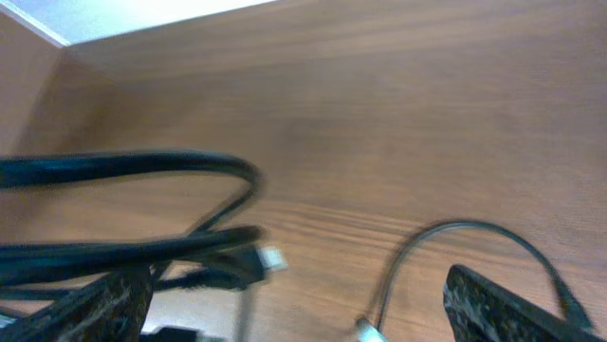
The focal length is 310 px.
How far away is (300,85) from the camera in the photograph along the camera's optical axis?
0.476m

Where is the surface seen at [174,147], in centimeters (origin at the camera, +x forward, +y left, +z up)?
(53.9, 22.1, 3.8)

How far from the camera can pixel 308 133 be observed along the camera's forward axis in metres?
0.440

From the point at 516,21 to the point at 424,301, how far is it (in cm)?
35.2

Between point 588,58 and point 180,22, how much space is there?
2.297 ft

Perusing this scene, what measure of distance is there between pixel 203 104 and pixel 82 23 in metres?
0.488

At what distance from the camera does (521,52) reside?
36.1 centimetres

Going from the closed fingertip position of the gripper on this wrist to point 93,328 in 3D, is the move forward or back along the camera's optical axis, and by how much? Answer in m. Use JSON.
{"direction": "back", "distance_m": 0.027}

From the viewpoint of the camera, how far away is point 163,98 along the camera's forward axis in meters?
0.602

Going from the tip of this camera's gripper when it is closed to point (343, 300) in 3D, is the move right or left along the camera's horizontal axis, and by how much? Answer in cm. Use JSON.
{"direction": "right", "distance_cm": 4.8}

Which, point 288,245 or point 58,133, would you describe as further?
point 58,133

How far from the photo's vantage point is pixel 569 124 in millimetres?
316

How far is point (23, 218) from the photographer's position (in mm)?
650

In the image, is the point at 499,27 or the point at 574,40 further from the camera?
the point at 499,27

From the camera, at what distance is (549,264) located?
28.4 cm

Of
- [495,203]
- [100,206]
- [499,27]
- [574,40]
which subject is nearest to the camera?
[495,203]

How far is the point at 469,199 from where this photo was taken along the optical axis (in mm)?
330

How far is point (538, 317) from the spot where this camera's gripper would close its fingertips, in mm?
59

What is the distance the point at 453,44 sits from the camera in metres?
0.399

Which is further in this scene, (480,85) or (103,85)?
(103,85)

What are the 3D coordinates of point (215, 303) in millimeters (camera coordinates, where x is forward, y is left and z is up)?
(404, 112, -176)

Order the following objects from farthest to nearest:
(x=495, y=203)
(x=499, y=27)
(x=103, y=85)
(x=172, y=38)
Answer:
(x=103, y=85), (x=172, y=38), (x=499, y=27), (x=495, y=203)

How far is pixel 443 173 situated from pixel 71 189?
0.683 meters

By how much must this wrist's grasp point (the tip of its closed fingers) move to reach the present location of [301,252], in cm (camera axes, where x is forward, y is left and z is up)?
(28.8, 0.0, -6.8)

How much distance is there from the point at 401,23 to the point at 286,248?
1.164ft

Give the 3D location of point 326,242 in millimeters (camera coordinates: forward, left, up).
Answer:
(374, -31, -89)

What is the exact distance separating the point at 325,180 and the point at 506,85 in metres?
0.241
